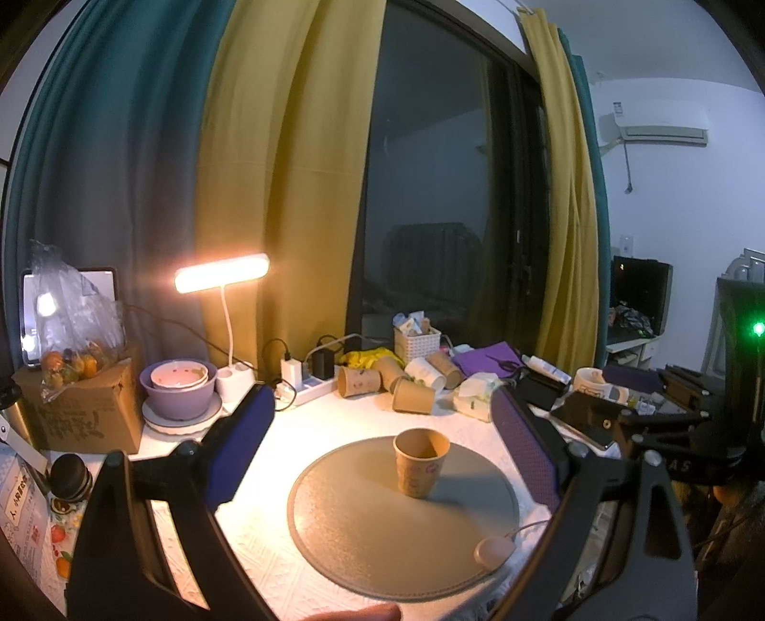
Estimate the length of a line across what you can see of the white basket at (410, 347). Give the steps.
Physical size ~ 11.8 cm
Edge pixels: (394, 346), (439, 345)
Size in pixels = sqrt((439 - 394)**2 + (346 - 345)**2) = 45 px
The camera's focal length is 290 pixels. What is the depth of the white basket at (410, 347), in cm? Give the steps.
Distance = focal length * physical size / size in pixels = 290 * 11.8 / 45 = 76.0 cm
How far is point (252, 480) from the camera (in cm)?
34.6
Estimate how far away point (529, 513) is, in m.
0.305
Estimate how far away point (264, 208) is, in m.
0.534
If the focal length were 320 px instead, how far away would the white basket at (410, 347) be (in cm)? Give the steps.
Distance = focal length * physical size / size in pixels = 320 * 11.8 / 45 = 83.9 cm
